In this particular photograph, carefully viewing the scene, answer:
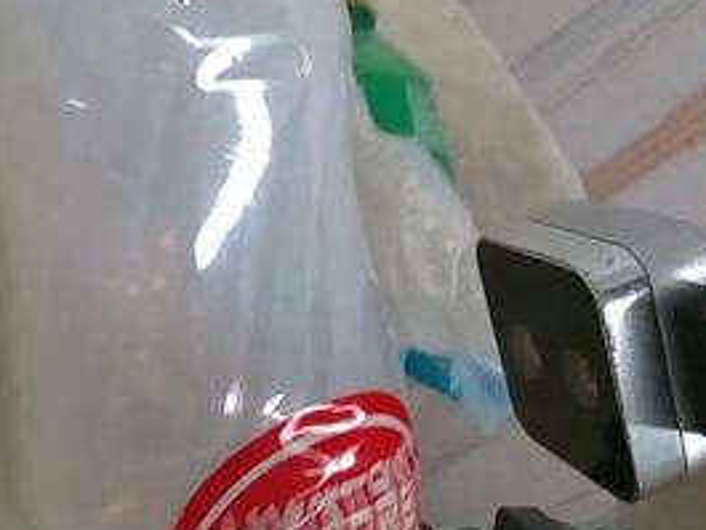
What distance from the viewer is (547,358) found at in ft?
0.575

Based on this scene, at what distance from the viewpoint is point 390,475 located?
14.2cm

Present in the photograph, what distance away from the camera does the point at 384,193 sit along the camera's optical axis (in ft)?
0.982

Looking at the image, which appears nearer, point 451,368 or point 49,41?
point 49,41

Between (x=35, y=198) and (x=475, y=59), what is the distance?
43.6 cm

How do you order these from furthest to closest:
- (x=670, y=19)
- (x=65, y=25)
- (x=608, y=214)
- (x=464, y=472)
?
(x=464, y=472) > (x=670, y=19) > (x=608, y=214) > (x=65, y=25)

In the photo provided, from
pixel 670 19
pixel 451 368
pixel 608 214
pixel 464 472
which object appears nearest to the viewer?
pixel 608 214

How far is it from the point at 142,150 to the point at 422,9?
436 millimetres

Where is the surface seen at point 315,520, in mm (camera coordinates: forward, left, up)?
(136, 5, -34)

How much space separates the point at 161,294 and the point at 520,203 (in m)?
0.383

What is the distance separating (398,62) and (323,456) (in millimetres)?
277

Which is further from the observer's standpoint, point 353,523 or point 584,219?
point 584,219

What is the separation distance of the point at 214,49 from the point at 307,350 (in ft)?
0.129

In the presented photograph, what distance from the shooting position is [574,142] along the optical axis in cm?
80.9

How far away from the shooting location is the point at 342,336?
137 millimetres

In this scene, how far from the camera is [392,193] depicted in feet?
0.984

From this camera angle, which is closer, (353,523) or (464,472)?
(353,523)

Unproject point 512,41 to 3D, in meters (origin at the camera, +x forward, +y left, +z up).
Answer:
(0.838, -0.128, 0.179)

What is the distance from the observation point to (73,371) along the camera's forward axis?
0.419ft

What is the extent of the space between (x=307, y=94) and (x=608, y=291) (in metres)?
0.056

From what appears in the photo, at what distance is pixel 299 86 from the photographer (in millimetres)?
133

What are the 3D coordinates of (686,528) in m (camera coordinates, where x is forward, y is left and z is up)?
(0.183, -0.059, -0.047)

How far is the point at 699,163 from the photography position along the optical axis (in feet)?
2.506
